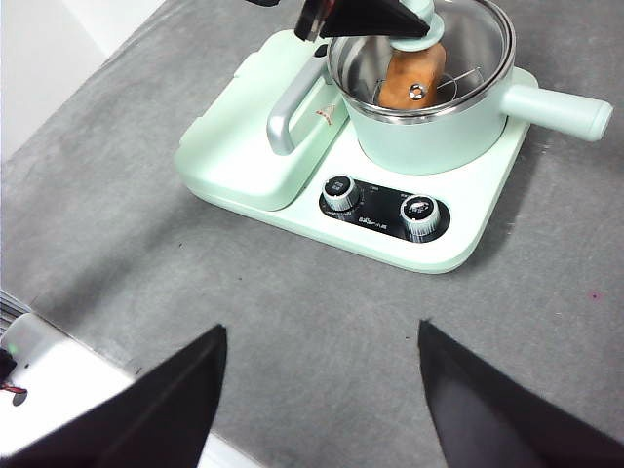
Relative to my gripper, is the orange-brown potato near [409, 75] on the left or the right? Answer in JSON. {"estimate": "right"}
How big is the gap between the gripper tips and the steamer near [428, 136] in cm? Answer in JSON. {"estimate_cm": 30.1}
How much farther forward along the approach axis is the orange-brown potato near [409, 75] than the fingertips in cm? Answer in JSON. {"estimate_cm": 31.8}
